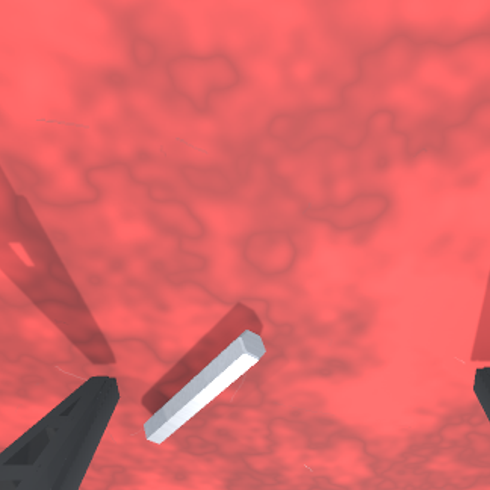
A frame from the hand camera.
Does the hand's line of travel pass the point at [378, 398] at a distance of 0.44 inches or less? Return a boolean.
false
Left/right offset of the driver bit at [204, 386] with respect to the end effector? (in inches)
left by 0.9 inches
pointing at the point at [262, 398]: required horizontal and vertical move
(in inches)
left by 0.4 inches and down by 0.5 inches
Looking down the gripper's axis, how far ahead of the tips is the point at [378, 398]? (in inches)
about 0.3 inches
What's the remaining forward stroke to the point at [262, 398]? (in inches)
about 0.3 inches
